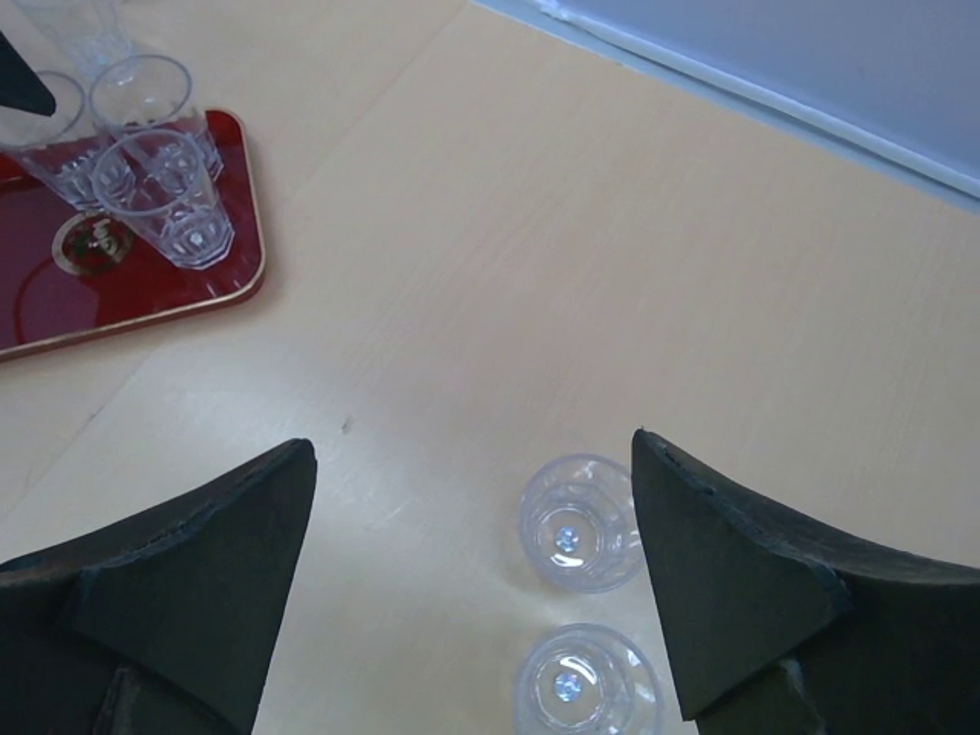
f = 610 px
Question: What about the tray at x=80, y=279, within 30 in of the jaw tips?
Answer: Yes

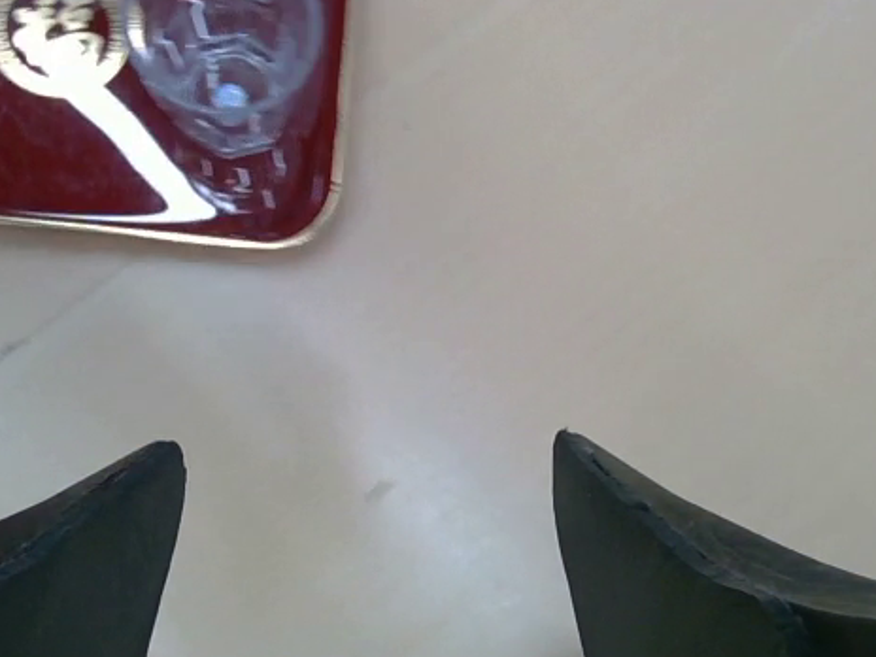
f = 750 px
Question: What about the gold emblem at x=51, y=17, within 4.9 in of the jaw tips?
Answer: No

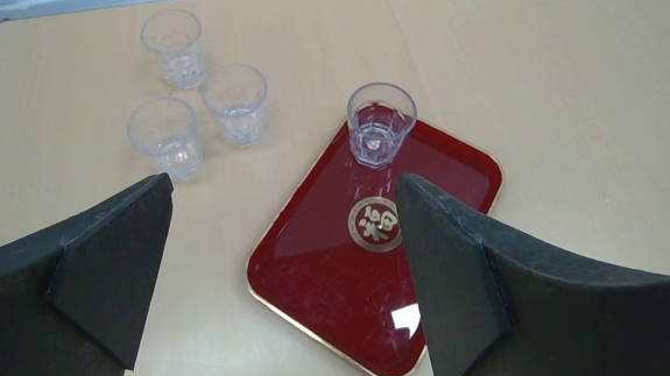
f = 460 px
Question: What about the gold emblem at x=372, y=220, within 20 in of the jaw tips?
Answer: Yes

